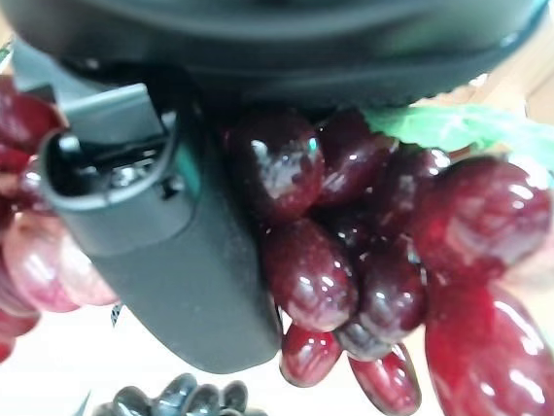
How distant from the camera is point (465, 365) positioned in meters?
0.065

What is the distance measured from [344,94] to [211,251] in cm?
4.4

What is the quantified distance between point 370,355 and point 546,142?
0.238 feet

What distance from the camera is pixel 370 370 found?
0.099 m

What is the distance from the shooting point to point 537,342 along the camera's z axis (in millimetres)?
63

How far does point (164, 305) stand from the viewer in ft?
0.227

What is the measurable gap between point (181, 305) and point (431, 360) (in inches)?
2.47

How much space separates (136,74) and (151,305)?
5.1 centimetres

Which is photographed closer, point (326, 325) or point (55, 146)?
point (55, 146)

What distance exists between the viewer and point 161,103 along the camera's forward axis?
52 mm

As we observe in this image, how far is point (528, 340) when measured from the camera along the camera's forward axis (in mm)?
63

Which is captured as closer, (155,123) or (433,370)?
(155,123)

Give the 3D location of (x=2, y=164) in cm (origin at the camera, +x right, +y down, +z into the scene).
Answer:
(-7.5, -1.2, 7.6)

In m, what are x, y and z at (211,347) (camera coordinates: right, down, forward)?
(-0.020, 0.042, 0.086)

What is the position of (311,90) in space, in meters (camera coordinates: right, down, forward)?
(0.007, -0.025, 0.062)

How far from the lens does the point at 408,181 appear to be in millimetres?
77

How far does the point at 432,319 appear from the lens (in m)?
0.075

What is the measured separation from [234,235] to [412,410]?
0.086m

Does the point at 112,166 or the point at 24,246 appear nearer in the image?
the point at 112,166

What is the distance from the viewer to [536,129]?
77 millimetres

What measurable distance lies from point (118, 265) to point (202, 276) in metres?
0.018
